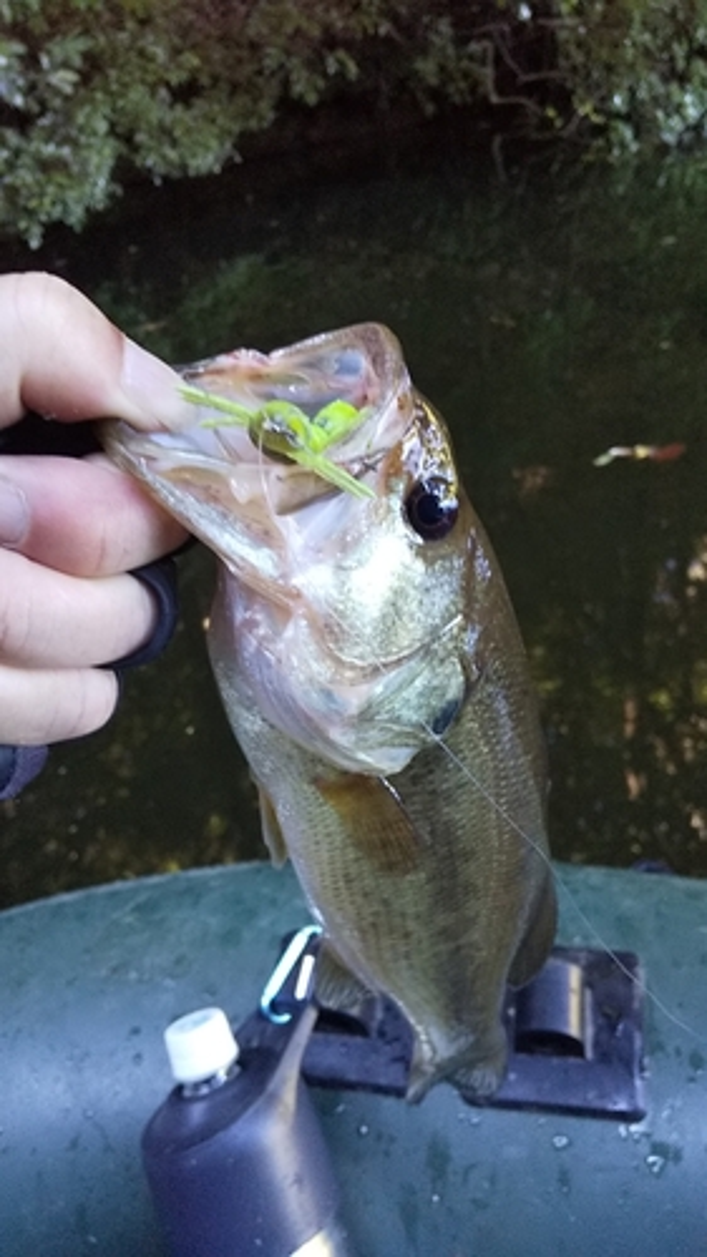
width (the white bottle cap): 3.0 cm.
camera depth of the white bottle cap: 76.4 cm.
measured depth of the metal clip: 85.6 cm.
